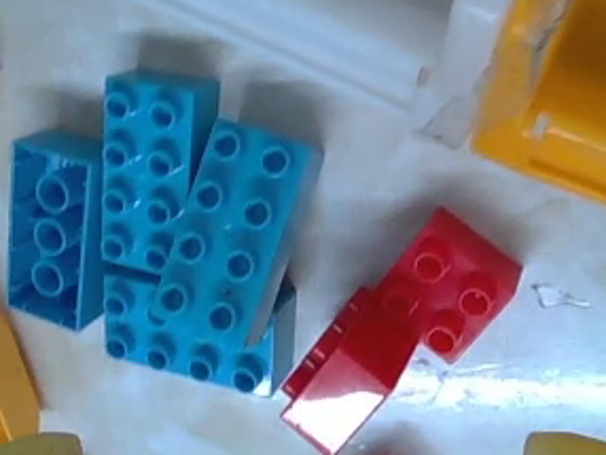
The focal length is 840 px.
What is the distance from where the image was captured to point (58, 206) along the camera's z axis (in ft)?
0.924

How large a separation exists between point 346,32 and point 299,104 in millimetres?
57

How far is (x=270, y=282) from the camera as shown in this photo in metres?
0.254

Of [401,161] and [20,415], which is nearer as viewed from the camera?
[401,161]

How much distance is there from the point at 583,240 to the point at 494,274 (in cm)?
2.9

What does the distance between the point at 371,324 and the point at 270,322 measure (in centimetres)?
4.0

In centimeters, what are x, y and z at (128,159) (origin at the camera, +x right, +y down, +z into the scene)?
(-5.5, -2.2, 26.2)

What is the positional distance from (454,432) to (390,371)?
6.0 centimetres

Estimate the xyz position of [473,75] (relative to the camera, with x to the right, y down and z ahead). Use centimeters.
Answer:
(3.6, -3.3, 17.6)

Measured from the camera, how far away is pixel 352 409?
0.234 metres

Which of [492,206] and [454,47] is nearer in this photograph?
[454,47]

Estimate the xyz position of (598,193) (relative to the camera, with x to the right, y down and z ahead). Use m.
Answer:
(0.072, -0.008, 0.203)

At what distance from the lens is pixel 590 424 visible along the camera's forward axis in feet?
0.860

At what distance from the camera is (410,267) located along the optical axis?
0.803ft

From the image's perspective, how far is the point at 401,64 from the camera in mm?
203

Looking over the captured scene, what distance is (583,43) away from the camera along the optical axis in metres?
0.221

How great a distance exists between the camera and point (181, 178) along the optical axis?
0.862 ft

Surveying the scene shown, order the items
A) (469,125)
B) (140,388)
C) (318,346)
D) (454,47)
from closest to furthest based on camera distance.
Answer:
(454,47)
(469,125)
(318,346)
(140,388)

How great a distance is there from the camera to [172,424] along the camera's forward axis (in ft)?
1.057

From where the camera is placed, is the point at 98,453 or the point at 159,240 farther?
the point at 98,453

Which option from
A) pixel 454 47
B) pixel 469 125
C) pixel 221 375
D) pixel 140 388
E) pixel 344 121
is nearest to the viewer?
pixel 454 47

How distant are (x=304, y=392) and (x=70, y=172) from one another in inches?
4.30

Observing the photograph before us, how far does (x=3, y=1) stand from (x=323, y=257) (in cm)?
14.4
